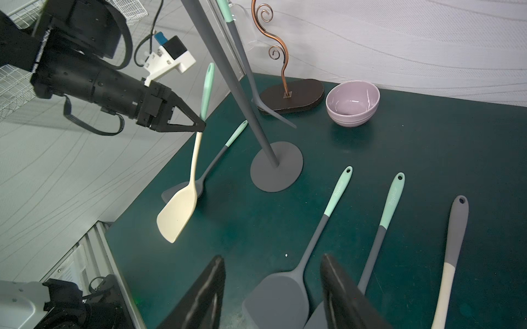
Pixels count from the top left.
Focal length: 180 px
<question>Align with the kitchen utensil rack at <238, 94>: left or right?</question>
<answer>left</answer>
<question>How far would the fingers have to move in a straight line to touch the cream spatula at <178, 210>? [inches] Just the number.</question>
<answer>12.9</answer>
